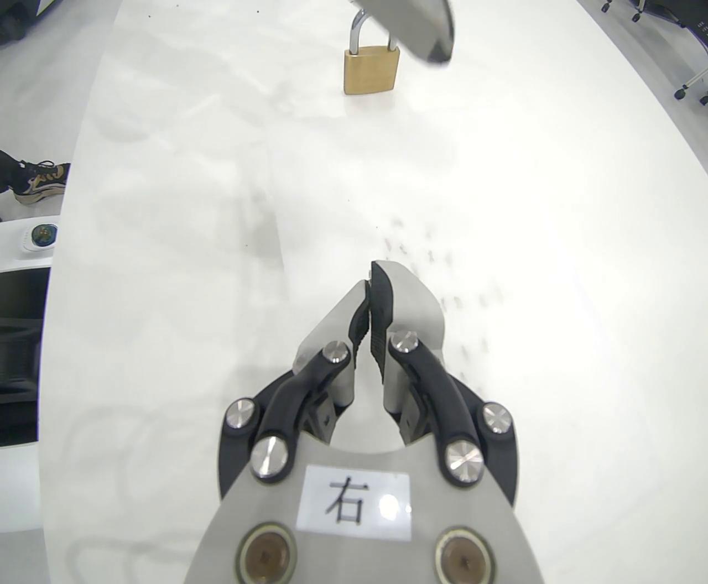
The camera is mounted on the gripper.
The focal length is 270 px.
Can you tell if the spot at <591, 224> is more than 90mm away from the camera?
yes
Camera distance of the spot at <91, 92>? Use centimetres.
21.6cm
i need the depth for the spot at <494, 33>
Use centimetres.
27.7cm
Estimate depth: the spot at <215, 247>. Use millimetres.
174mm
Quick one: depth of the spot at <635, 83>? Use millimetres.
278mm
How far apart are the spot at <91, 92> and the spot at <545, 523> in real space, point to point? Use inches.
18.9in
